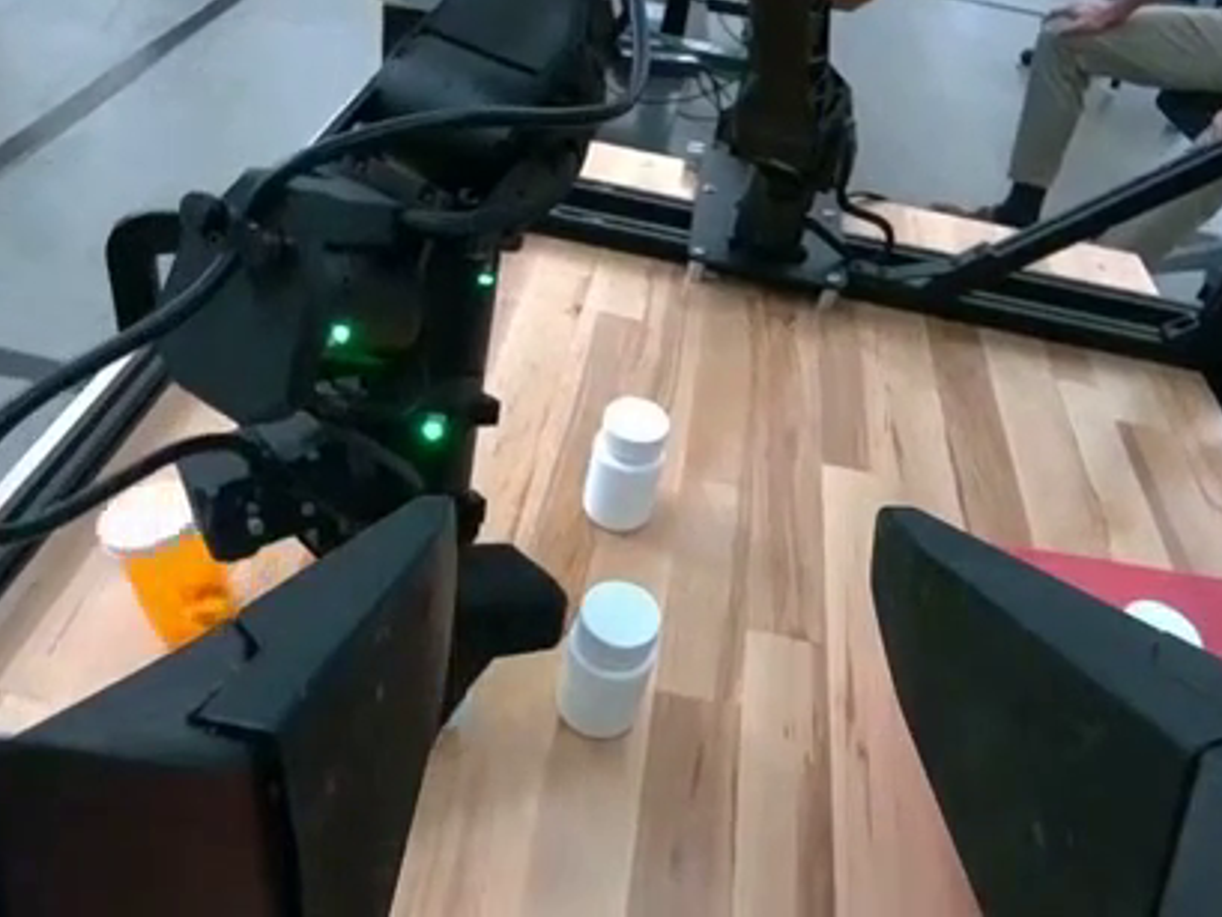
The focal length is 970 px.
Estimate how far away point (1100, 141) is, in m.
2.780
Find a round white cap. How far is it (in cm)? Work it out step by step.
Pixel: (616, 631)
Opposite edges: (607, 671), (628, 584)
Size in the image = sqrt((628 - 607)^2 + (671 - 584)^2) = 89 px
Actual size ≈ 3.9 cm
Distance = focal length * actual size / size in the image = 970 * 3.9 / 89 = 42.5 cm
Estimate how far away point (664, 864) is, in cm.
41.2
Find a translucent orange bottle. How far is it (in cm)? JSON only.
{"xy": [150, 539], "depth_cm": 40.8}
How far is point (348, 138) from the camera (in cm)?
31.9
